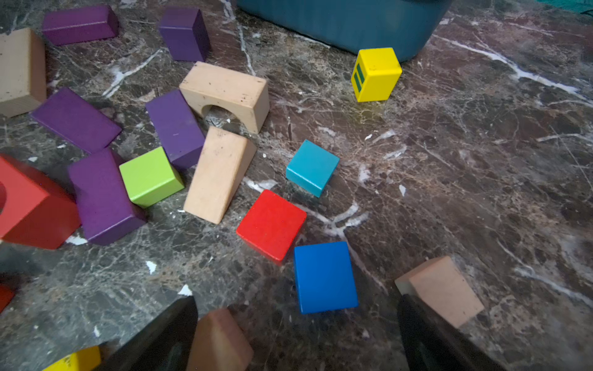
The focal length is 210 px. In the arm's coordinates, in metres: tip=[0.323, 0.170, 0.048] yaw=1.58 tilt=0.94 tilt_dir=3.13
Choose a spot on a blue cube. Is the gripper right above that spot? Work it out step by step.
Blue cube: at (323, 276)
Going straight down, the gripper lands at: (292, 309)
Error right in the picture ~ 0.015 m
Error up in the picture ~ 0.014 m
Picture right, in the arm's axes = (cos(yaw), sin(yaw)) = (cos(1.58), sin(1.58)) = (-0.009, 1.000)
Picture up, in the arm's axes = (-sin(yaw), cos(yaw)) = (-1.000, -0.009)
Move = error right * picture right + error up * picture up = 0.015 * (-0.009, 1.000) + 0.014 * (-1.000, -0.009) = (-0.014, 0.015) m
New position = tip + move = (0.323, 0.170) + (-0.014, 0.015) = (0.309, 0.185) m
Length of the move = sqrt((-0.014)**2 + 0.015**2) = 0.021 m
Lined up (within 0.02 m)? 0.021 >= 0.02, so no
